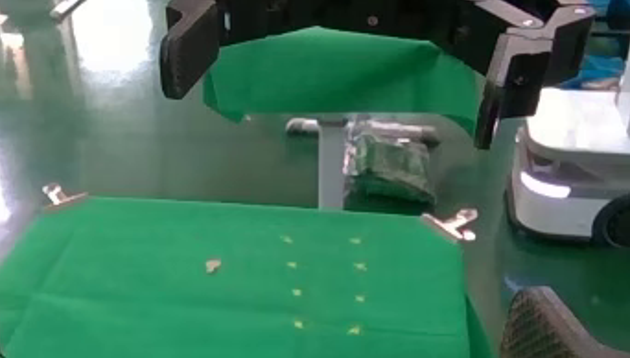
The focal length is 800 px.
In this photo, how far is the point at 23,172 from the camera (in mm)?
2813

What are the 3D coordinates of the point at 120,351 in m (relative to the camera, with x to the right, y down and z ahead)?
(-0.210, 0.185, 0.834)

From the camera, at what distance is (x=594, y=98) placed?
233.8cm

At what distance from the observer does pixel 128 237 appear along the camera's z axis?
1.05 meters

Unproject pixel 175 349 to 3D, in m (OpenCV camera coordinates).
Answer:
(-0.151, 0.185, 0.847)

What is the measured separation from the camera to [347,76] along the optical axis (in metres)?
1.65

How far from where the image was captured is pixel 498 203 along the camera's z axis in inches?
99.03

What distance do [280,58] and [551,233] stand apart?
96.0 centimetres

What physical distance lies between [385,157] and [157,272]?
169.1 cm

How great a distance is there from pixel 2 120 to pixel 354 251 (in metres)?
2.55

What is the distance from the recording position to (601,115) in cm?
223.3

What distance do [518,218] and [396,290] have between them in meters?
1.34

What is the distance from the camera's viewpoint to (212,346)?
0.86m

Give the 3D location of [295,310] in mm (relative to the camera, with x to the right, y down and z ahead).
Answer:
(-24, 154, 930)

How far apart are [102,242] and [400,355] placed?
1.372ft

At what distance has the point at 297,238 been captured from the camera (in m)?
1.07

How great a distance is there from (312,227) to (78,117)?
240.3 centimetres

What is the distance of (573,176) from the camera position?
2.15m
